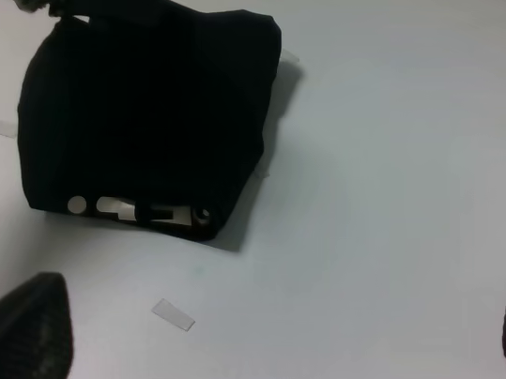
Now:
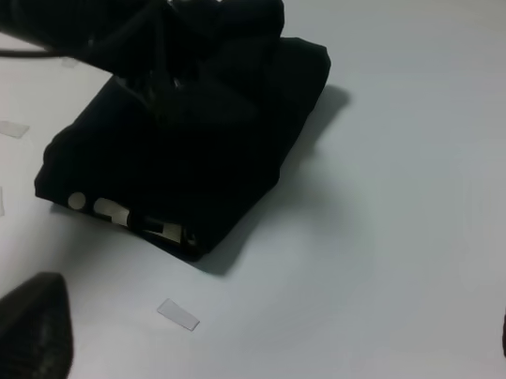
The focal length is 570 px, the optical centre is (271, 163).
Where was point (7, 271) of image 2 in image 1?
[1, 271]
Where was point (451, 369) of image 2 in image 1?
[446, 368]
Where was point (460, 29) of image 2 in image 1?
[455, 29]
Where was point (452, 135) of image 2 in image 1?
[447, 135]
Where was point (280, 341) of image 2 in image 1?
[276, 341]
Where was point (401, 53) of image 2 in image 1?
[396, 53]
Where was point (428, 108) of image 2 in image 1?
[423, 108]
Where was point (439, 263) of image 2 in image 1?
[435, 262]
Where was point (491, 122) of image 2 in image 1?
[486, 122]
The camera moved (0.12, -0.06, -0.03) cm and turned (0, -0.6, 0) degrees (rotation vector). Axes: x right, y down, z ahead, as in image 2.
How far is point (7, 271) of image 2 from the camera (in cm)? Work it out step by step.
Same point in image 1: (1, 271)
Lens distortion: small
Without the rotation = (1, 271) rotated by (0, 0.6, 0) degrees = (8, 270)
Disparity in x = 8 − 7 = 1 px, too small to triangulate
Depth by eye ≈ 41.9 cm
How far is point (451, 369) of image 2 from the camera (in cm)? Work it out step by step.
Same point in image 1: (446, 368)
Lens distortion: small
Without the rotation = (446, 368) rotated by (0, 0.6, 0) degrees = (453, 369)
Disparity in x = 453 − 451 = 2 px, too small to triangulate
Depth by eye ≈ 38.0 cm
